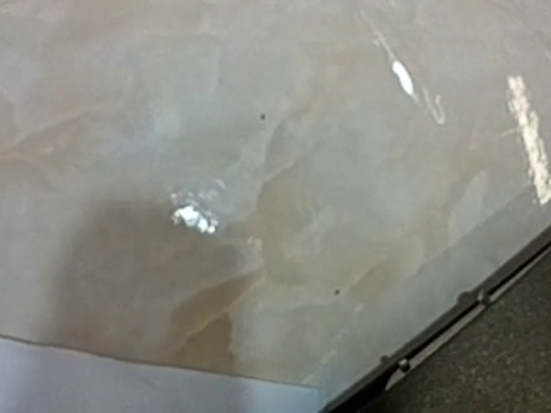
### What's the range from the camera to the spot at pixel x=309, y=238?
0.122m

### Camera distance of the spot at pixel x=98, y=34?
0.119m

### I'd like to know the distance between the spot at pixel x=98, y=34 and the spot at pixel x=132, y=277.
0.052m

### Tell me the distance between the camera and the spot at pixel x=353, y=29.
0.130m

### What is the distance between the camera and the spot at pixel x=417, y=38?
0.132m

